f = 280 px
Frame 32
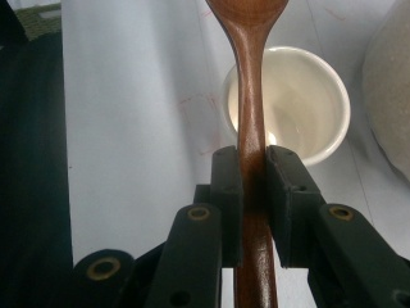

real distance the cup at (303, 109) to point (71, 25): 19 centimeters.
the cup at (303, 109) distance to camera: 17 centimeters.
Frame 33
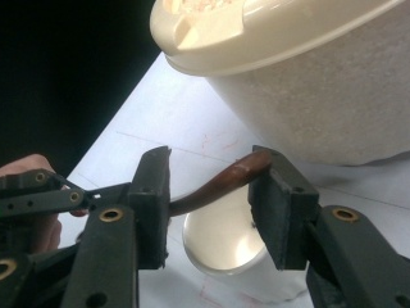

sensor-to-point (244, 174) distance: 9 centimeters.
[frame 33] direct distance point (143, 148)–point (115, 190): 25 centimeters.
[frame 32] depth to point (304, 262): 7 centimeters.
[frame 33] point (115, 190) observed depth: 15 centimeters.
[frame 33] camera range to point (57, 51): 97 centimeters.
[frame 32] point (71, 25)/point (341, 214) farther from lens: Point (71, 25).
